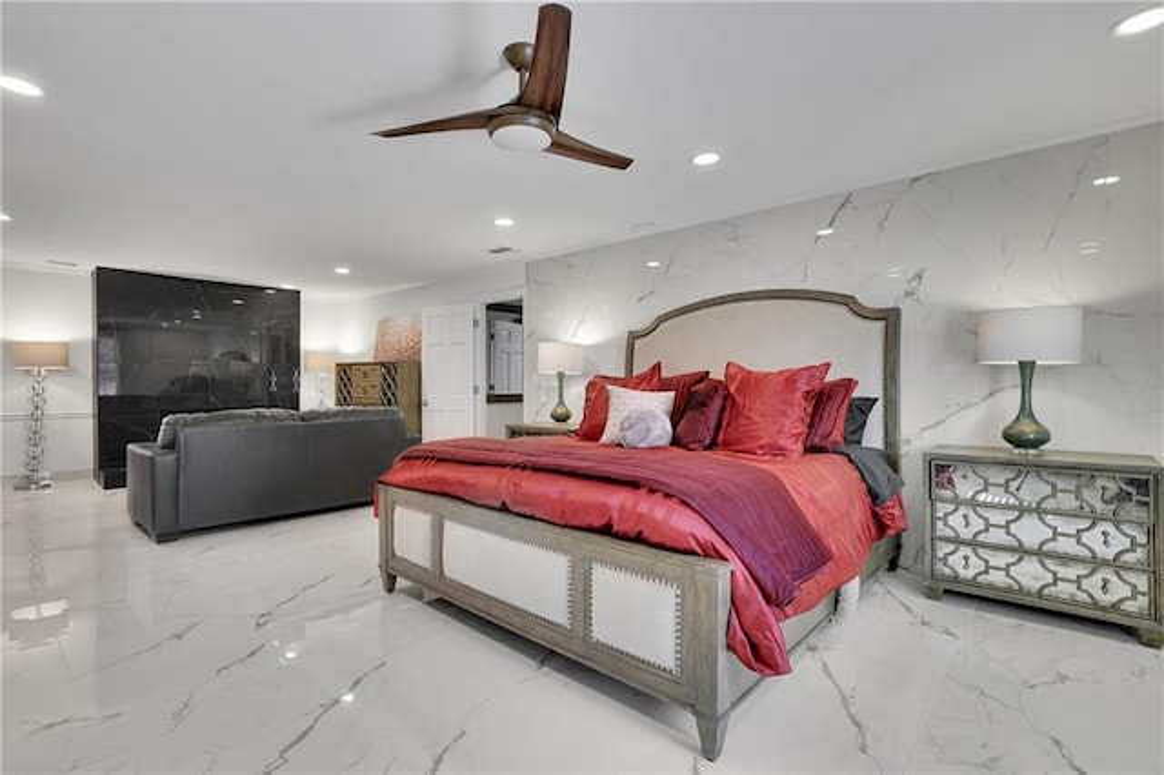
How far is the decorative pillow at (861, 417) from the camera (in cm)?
327.9
